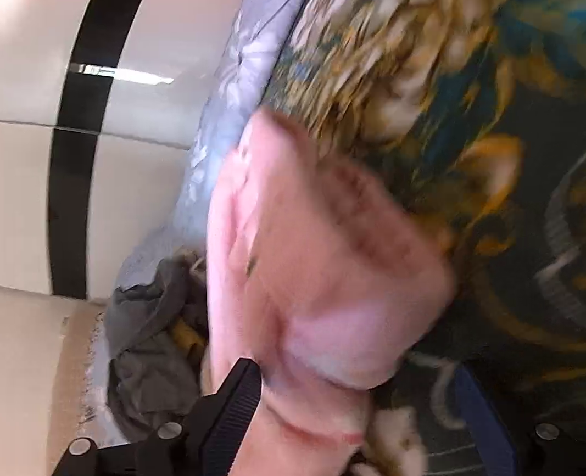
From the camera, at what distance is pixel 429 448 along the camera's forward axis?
4.53 inches

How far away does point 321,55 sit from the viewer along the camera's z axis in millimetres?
323

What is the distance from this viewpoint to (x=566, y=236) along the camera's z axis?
0.079 m

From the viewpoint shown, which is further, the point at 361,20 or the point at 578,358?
the point at 361,20

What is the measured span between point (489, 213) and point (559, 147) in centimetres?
3.8

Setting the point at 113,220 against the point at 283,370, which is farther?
the point at 113,220

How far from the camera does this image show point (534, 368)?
81 millimetres

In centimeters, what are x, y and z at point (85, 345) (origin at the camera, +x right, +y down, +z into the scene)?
(-111.8, 51.1, 147.4)

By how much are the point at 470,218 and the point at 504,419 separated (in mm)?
79

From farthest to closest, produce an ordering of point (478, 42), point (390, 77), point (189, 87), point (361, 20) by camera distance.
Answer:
point (189, 87) > point (361, 20) > point (390, 77) > point (478, 42)

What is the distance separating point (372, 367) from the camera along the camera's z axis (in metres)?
0.117

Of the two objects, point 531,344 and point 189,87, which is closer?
point 531,344

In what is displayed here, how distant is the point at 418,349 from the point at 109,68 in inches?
71.92

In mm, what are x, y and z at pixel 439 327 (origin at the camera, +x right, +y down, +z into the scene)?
(59, 36, 125)

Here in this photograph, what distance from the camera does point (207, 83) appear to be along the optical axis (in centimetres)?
156.0

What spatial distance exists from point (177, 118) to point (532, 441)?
5.954 feet

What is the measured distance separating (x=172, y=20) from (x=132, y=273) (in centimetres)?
119.3

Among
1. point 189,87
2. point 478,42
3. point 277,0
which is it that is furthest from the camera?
point 189,87

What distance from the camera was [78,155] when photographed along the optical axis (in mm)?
1513

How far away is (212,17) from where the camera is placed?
4.526 ft

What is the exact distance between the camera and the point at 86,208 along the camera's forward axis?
1658 millimetres

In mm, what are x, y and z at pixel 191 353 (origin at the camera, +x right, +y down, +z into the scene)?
(-160, 169, 478)

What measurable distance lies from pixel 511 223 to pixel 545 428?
7.1 centimetres
